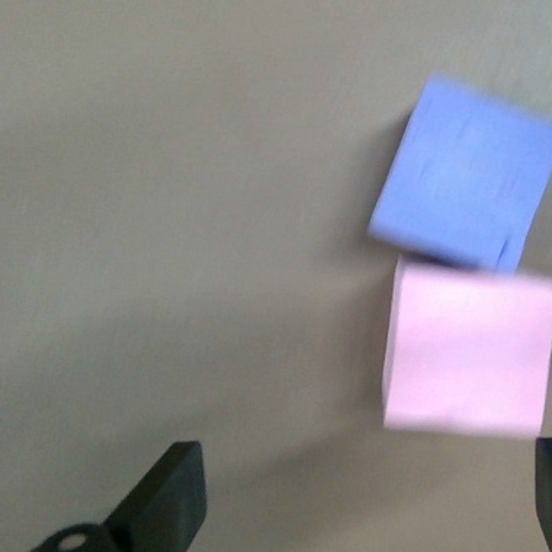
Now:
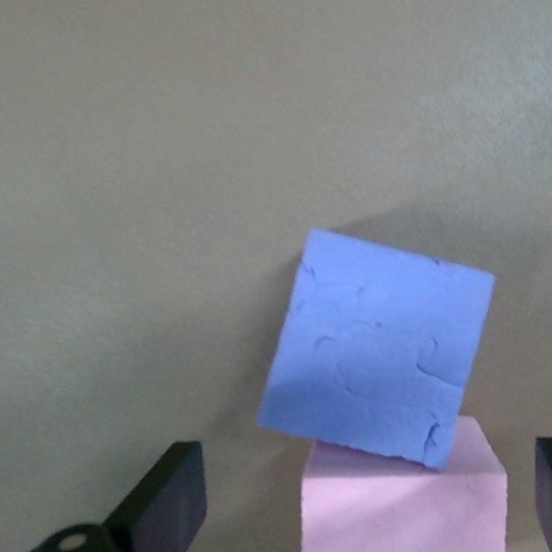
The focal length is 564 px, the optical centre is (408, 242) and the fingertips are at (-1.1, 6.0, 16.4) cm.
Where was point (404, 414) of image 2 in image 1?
[485, 231]
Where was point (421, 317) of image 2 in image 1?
[506, 158]
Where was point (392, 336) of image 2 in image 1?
[482, 170]
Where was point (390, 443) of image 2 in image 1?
[473, 249]
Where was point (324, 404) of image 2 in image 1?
[425, 215]
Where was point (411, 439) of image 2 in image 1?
[489, 251]
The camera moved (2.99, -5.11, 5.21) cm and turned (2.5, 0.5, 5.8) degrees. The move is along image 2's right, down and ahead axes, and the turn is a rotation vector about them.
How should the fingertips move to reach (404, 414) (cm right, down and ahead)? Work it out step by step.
In image 1: (485, 231)
Lens distortion: small
Corrected for the turn = (485, 231) rotated by (-2.5, -0.5, -5.8) degrees = (480, 248)
Disparity in y = 248 - 414 = -166 px
Pixels from centre = 248 - 242 = 6 px
Depth = (focal length * move down - pixels from centre * move ahead) / disparity = (564 * (-5.11) - 6 * 5.21) / (-166) = (-2882.04 - 31.26) / (-166) = -2913.3 / (-166) = 17.6 cm
Right of the camera = (x - centre x) * depth / focal length = (404 - 408) * 17.6 / 564 = -0.1 cm
Down from the camera = (y - centre y) * depth / focal length = (414 - 242) * 17.6 / 564 = 5.4 cm
From the fingertips = (right, down, depth) - fingertips = (-0.1, 5.4, 17.6) - (-1.1, 6.0, 16.4) = (1.0, -0.6, 1.2) cm
Is that point where the fingertips would close? maybe
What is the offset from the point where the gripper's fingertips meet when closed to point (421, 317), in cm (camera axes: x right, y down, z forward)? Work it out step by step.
In image 1: (506, 158)
Lens distortion: small
Corrected for the turn = (506, 158) rotated by (-2.5, -0.5, -5.8) degrees = (493, 174)
Disparity in y = 174 - 317 = -143 px
Pixels from centre = 174 - 242 = -68 px
Depth = (focal length * move down - pixels from centre * move ahead) / disparity = (564 * (-5.11) - (-68) * 5.21) / (-143) = (-2882.04 - (-354.28)) / (-143) = -2527.76 / (-143) = 17.7 cm
Right of the camera = (x - centre x) * depth / focal length = (421 - 408) * 17.7 / 564 = 0.4 cm
Down from the camera = (y - centre y) * depth / focal length = (317 - 242) * 17.7 / 564 = 2.4 cm
From the fingertips = (right, down, depth) - fingertips = (0.4, 2.4, 17.7) - (-1.1, 6.0, 16.4) = (1.5, -3.6, 1.3) cm
Is that point where the fingertips would close? no
